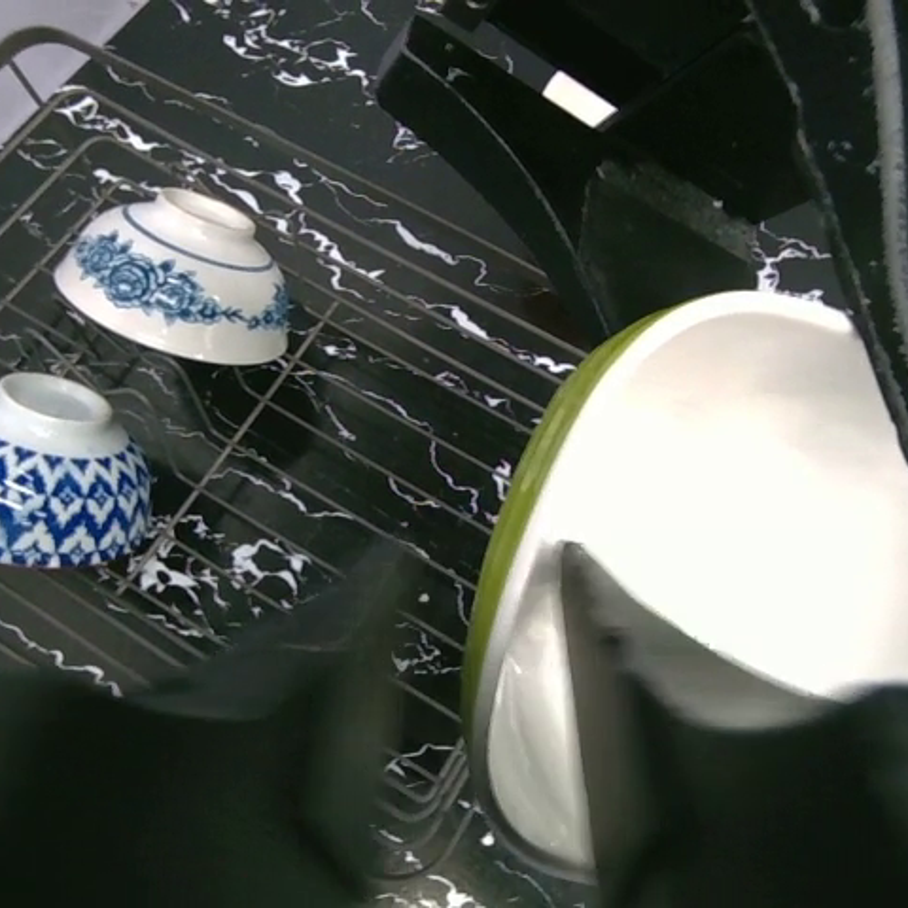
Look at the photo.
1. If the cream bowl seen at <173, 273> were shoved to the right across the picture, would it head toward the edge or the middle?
the middle
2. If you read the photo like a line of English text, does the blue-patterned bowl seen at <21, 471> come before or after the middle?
before
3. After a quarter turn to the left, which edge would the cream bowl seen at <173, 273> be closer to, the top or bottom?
bottom
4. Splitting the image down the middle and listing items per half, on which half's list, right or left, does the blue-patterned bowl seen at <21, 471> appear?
left
